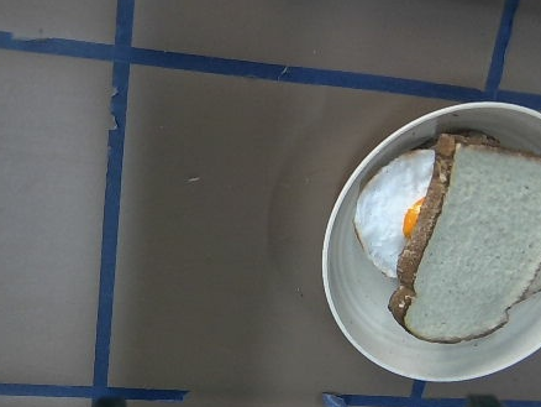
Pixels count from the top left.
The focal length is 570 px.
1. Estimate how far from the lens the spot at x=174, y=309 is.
about 346 mm
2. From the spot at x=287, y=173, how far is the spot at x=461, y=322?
about 141 mm
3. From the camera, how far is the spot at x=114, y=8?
about 291 mm
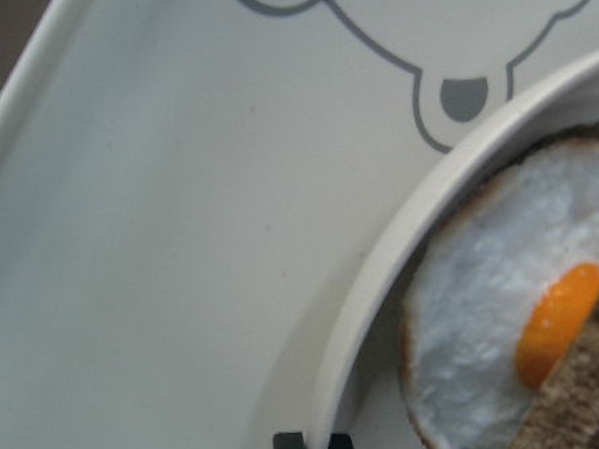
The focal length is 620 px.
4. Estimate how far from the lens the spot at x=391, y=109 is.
about 180 mm
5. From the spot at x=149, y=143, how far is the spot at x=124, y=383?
about 64 mm
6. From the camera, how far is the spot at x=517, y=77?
about 195 mm
